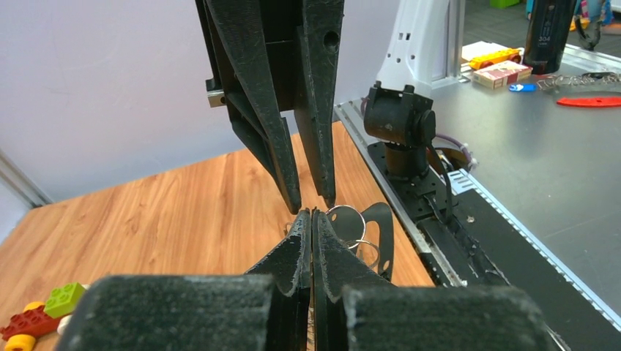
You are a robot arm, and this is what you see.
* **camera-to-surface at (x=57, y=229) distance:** 60.3 cm.
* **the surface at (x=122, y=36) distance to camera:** 59.2 cm.
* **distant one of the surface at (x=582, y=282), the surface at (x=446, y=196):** The surface at (x=446, y=196).
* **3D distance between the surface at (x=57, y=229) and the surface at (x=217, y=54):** 64.7 cm.
